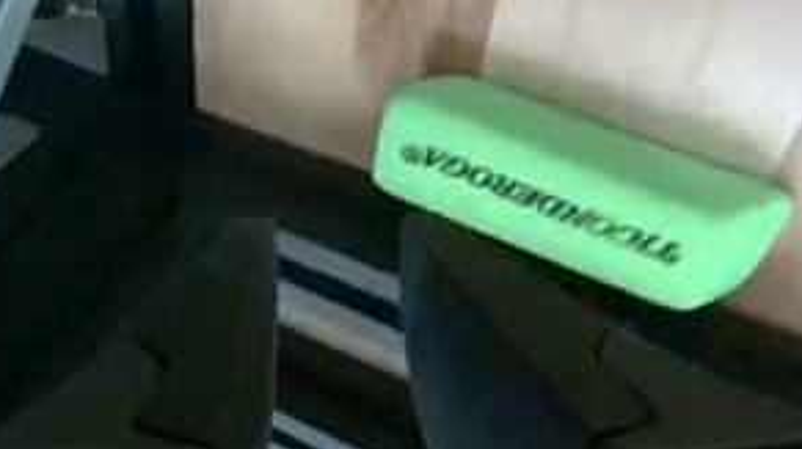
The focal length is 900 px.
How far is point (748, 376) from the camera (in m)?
0.134
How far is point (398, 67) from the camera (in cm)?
14.8
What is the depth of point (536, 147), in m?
0.133
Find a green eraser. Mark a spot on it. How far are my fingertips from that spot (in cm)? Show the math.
Where the fingertips would meet: at (356, 265), depth ≈ 10.9 cm
Green eraser: at (643, 216), depth ≈ 12.9 cm
Forward = object depth − fingertip depth = 12.9 − 10.9 = 2.0 cm
Right of the fingertips ≈ 4.3 cm
Down from the fingertips ≈ -0.4 cm
Total distance = √(forward² + right² + down²) = √(2.0² + 4.3² + (-0.4)²) = 4.8 cm
